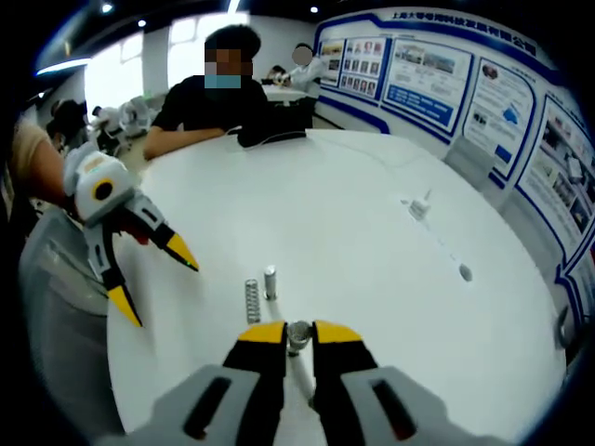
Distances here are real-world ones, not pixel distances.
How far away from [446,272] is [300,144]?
520 mm

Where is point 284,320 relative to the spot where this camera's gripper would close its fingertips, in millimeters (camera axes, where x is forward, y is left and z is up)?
(81, 23, -42)

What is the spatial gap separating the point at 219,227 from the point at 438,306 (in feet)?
1.203

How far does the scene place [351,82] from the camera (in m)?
2.559

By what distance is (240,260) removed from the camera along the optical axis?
0.842 feet

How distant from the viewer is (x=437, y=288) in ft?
0.820

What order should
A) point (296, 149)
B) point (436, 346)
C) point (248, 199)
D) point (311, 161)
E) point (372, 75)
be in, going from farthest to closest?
point (372, 75)
point (296, 149)
point (311, 161)
point (248, 199)
point (436, 346)

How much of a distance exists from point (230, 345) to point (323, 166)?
43.0 centimetres

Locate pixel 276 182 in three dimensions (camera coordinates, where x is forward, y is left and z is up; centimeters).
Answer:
(39.9, 5.1, 9.9)

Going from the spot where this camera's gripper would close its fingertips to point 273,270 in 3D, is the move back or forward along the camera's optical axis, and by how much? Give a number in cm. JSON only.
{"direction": "forward", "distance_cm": 6.0}

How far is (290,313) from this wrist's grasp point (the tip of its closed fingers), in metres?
0.096

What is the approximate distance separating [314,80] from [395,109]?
1120mm

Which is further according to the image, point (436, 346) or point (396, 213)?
point (396, 213)

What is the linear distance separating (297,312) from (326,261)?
87mm

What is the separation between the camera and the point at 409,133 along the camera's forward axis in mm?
1957

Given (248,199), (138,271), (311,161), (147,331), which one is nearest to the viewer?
(147,331)

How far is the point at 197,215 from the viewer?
308 mm

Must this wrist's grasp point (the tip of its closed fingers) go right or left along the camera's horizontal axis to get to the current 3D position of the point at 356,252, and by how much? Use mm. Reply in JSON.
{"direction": "right", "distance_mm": 81}

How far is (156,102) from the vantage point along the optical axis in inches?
102.77

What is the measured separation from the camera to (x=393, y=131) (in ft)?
7.199

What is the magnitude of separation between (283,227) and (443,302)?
29.1cm

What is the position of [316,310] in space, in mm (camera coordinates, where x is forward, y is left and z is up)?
(219, -19, -97)

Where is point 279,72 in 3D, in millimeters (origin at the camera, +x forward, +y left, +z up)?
(2518, 367, 2692)

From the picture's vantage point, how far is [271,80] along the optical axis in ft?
8.133

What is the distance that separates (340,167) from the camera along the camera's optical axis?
48.0 cm

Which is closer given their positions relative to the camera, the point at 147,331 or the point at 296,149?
the point at 147,331
